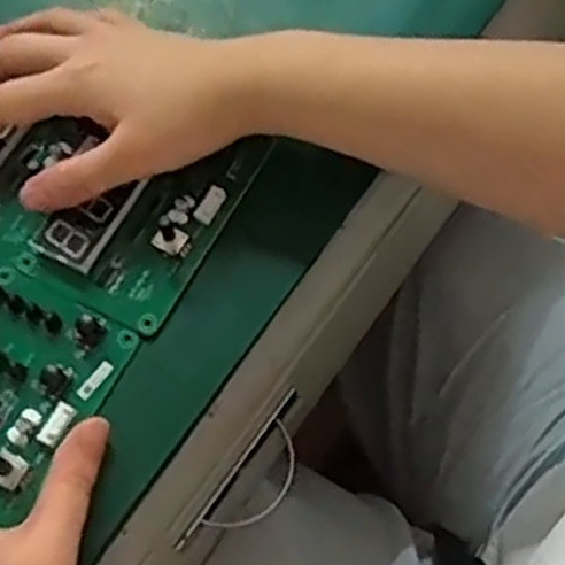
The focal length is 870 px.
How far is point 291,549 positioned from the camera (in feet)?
1.60

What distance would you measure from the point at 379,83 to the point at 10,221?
0.628 ft

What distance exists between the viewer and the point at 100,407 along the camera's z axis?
0.39m

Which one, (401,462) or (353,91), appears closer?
(353,91)

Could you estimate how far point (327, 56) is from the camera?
0.37m

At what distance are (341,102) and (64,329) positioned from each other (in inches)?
6.31

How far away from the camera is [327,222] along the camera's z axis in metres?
0.42

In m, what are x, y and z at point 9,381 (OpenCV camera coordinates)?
(-0.118, 0.043, 0.394)

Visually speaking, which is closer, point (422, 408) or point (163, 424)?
point (163, 424)

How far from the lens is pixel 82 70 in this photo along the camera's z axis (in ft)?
1.33

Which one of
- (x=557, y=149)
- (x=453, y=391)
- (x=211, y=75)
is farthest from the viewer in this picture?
(x=453, y=391)

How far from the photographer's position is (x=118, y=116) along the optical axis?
39.9 cm

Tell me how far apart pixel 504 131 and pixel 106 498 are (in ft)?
0.73

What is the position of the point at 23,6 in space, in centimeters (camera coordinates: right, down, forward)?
(-15.0, -16.1, 51.5)

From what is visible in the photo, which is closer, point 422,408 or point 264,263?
point 264,263

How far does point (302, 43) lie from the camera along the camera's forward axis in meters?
0.38

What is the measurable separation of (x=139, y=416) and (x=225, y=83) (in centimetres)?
15.1

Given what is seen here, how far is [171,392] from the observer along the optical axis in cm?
39.6

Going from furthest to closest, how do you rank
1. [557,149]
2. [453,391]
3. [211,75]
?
1. [453,391]
2. [211,75]
3. [557,149]

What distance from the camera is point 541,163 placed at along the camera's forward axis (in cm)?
34.6

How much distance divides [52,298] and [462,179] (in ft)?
0.63

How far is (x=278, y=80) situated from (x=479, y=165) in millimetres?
94

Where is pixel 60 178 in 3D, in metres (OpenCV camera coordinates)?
(-0.102, -0.048, 0.412)
